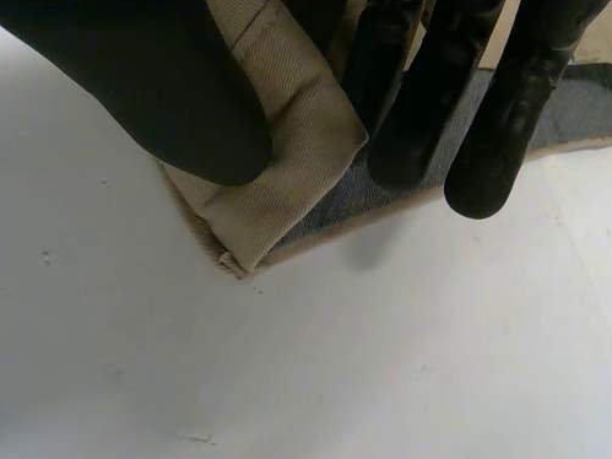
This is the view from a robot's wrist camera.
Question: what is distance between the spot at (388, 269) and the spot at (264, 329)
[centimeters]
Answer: 4.7cm

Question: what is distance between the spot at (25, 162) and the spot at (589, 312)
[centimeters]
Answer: 20.9cm

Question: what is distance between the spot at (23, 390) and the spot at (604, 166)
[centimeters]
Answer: 24.3cm

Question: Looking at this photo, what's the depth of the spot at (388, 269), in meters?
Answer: 0.160m

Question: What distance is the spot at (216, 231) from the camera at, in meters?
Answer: 0.132m

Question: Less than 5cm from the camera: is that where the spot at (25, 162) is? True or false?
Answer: false

